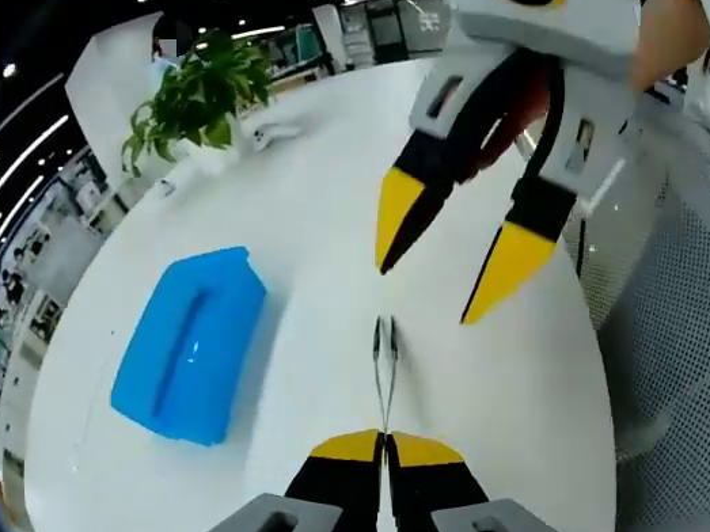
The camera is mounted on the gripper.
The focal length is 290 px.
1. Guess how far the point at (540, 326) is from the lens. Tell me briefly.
The point at (540, 326) sits about 16.8 cm away.
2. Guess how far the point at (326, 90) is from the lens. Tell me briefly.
The point at (326, 90) sits about 99.4 cm away.
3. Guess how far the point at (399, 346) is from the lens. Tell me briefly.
The point at (399, 346) sits about 19.3 cm away.
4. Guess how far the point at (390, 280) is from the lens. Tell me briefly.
The point at (390, 280) sits about 23.6 cm away.
